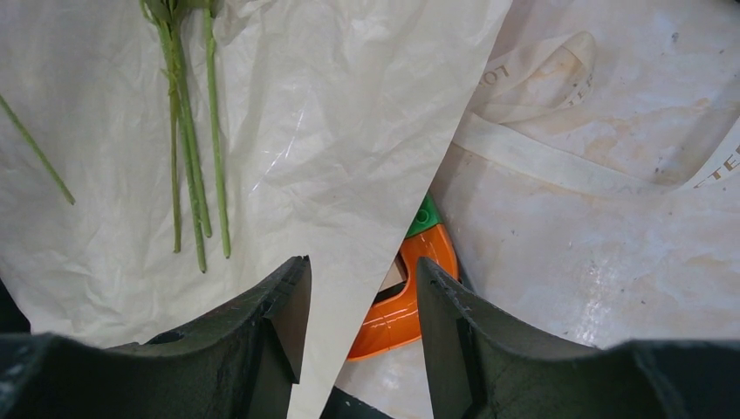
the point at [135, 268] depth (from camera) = 35.7 cm
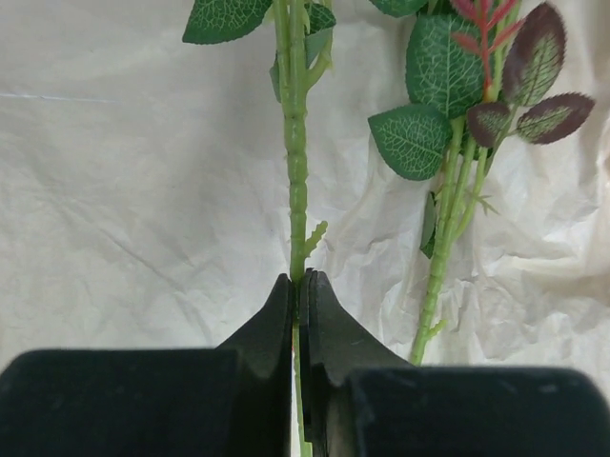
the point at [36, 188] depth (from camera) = 17.5 cm
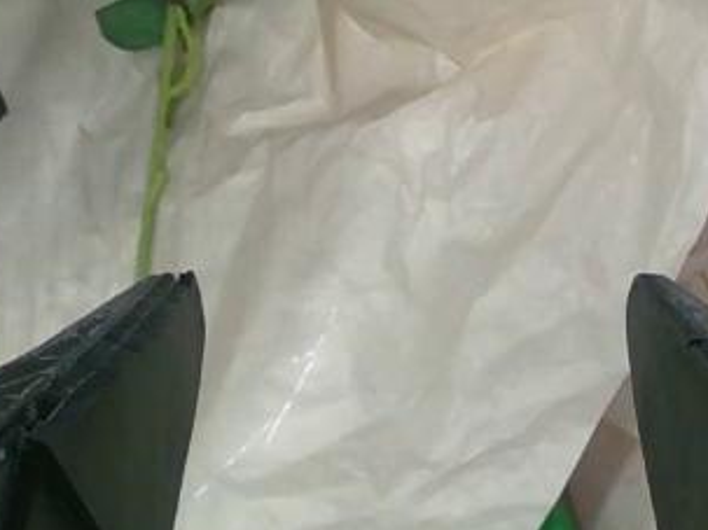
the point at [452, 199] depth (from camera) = 37.7 cm
